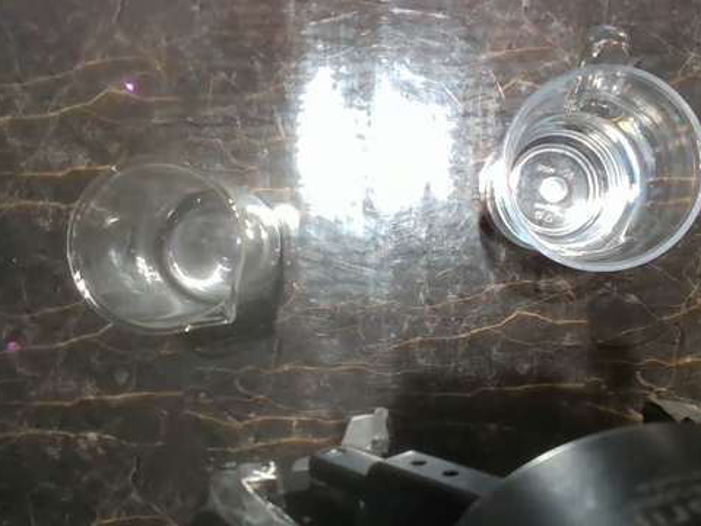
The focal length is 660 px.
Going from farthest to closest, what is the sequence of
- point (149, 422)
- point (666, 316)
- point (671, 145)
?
point (149, 422), point (666, 316), point (671, 145)

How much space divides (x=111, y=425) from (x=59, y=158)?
0.17 m

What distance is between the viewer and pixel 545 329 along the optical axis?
418 millimetres

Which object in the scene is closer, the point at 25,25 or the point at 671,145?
the point at 671,145

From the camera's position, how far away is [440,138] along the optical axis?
1.381 feet

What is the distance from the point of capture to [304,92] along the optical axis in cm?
42.7

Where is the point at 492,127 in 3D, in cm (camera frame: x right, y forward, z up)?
(9.1, 41.8, 8.6)

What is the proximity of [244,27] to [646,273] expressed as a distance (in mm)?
301

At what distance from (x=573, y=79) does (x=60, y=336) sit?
1.142ft

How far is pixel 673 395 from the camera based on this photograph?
1.352 ft

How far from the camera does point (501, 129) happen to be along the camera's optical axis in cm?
41.8

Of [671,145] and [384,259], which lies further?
[384,259]

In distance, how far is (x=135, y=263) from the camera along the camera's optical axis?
15.54 inches

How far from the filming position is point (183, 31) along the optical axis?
0.43 meters

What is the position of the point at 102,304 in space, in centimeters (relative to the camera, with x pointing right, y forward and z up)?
(-11.8, 32.7, -2.0)

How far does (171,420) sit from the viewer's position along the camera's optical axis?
0.44m

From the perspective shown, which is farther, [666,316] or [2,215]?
[2,215]

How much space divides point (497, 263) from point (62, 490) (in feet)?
1.04

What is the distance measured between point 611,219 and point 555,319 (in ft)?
0.27

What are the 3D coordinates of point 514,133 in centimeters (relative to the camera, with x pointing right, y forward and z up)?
(7.6, 30.0, 5.9)

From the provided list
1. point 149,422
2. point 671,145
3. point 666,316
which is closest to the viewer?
point 671,145

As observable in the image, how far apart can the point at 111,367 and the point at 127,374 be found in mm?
11

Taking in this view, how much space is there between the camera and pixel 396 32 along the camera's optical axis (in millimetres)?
422
